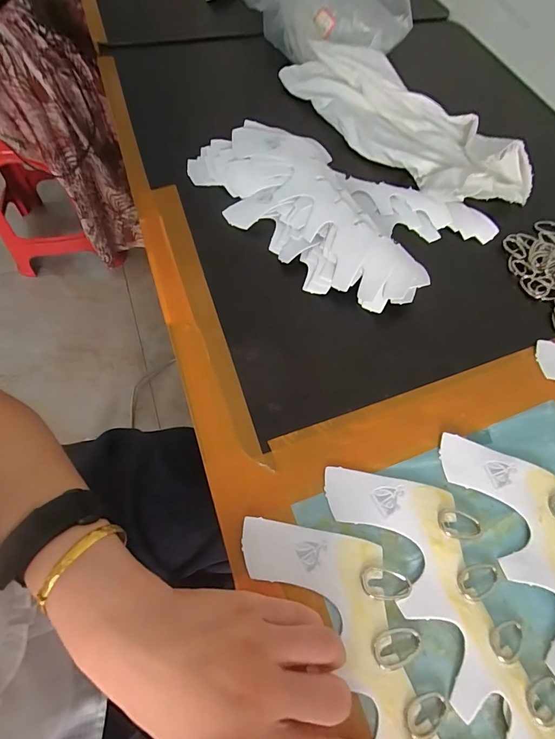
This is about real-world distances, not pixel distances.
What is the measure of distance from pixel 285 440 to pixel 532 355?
24.5cm

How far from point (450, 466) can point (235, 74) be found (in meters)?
0.719

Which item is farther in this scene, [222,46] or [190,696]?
[222,46]

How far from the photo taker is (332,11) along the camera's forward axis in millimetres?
473

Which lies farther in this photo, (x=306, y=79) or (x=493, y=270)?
(x=306, y=79)

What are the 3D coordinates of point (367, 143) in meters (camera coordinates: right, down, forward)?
(0.107, -0.271, 0.453)

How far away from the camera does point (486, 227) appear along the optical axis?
410mm

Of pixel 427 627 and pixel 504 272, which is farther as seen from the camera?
pixel 504 272

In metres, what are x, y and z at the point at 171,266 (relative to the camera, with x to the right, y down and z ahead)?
(-0.103, -0.101, 0.370)

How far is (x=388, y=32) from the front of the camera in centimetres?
50.7

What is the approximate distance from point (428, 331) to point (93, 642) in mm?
335

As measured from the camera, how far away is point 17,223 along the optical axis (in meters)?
1.263

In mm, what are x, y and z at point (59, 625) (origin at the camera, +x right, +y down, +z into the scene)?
(-122, 143, 212)

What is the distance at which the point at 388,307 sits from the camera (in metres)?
0.353

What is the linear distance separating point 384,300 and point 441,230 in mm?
132

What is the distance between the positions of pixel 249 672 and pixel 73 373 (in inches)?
40.86

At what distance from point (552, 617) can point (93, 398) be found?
1.063 meters

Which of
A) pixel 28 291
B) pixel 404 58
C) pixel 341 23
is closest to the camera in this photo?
pixel 341 23

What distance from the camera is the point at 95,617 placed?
207mm

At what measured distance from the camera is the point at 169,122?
0.772m

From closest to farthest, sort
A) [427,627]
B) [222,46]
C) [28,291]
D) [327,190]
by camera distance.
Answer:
[427,627] < [327,190] < [222,46] < [28,291]

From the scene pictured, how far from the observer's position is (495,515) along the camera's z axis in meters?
0.283

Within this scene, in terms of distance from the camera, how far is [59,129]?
0.837 m
